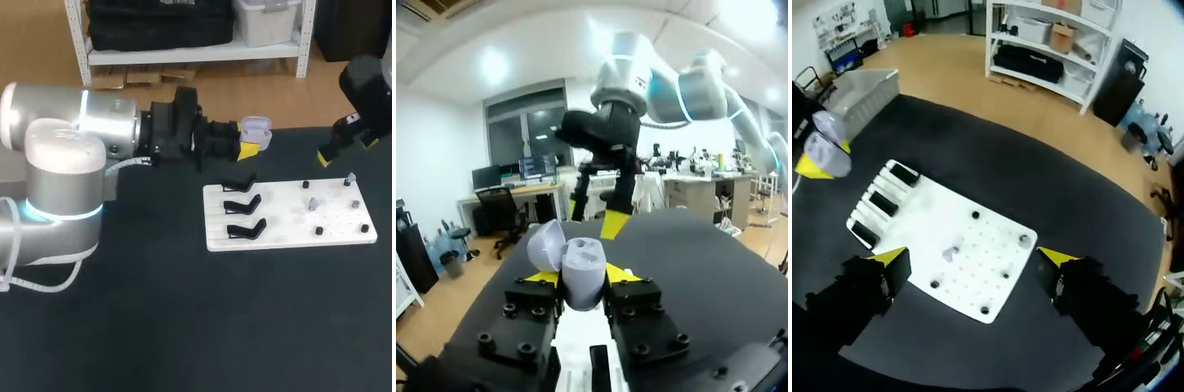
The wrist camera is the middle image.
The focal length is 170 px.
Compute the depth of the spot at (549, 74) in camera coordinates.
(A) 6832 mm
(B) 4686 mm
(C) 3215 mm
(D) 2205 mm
(D)
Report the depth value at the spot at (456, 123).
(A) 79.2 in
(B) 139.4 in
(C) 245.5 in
(A)
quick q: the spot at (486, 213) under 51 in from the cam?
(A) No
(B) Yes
(A)
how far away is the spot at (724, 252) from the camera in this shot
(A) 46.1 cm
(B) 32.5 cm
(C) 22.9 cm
(B)
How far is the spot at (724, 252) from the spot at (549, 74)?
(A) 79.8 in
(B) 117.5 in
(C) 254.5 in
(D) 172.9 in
(B)
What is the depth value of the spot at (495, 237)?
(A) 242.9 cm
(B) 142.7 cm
(A)
